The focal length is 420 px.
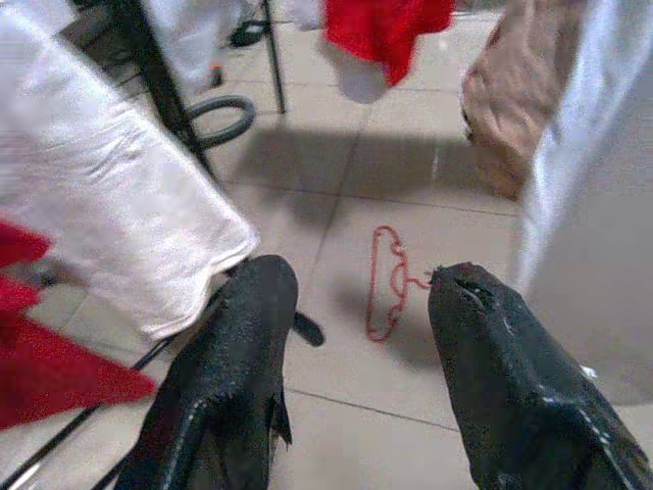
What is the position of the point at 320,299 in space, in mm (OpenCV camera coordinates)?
(-22, 128, 969)

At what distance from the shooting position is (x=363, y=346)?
879mm

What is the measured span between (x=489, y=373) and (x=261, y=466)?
4.0 cm

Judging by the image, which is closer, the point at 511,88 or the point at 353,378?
the point at 511,88

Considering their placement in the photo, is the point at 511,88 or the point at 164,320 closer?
the point at 511,88

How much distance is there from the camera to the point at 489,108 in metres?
0.309

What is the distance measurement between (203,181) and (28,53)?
19.6cm

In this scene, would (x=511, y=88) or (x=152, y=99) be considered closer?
(x=511, y=88)

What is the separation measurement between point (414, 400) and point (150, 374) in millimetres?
550

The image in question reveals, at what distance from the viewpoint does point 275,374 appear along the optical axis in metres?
0.076

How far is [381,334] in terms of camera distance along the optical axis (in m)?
0.891

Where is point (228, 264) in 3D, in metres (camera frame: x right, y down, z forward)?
(-0.143, 0.029, 0.583)

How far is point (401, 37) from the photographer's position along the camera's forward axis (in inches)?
18.15

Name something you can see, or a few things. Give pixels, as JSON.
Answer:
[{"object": "red hanger", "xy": [389, 282]}]

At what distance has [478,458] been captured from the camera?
7.2cm

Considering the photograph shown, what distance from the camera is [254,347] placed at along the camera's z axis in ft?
0.216

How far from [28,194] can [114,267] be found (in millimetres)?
120

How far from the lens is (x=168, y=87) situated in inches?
24.05
